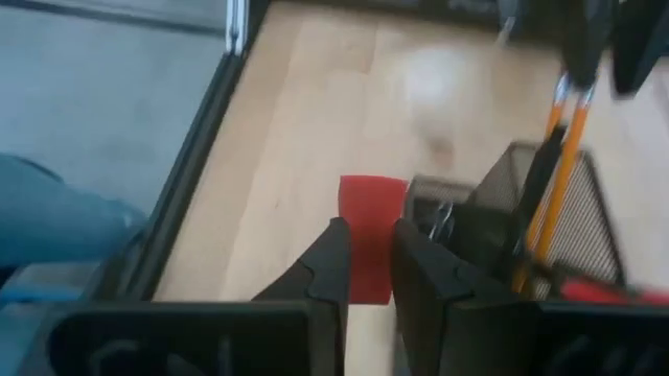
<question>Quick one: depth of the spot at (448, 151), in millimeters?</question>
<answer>350 mm</answer>
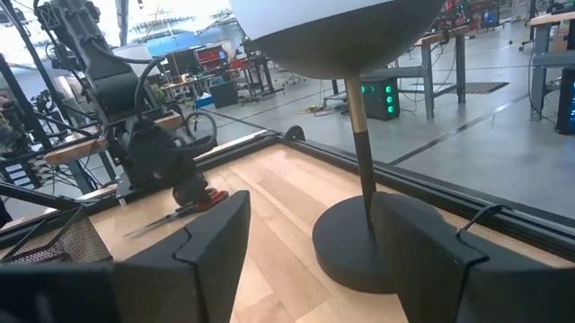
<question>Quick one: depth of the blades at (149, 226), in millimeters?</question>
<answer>554 mm</answer>
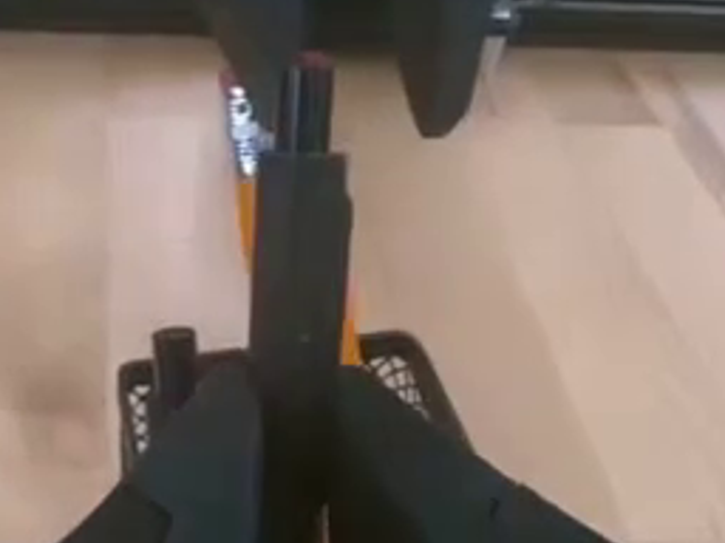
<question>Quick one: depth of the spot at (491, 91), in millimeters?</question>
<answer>430 mm</answer>
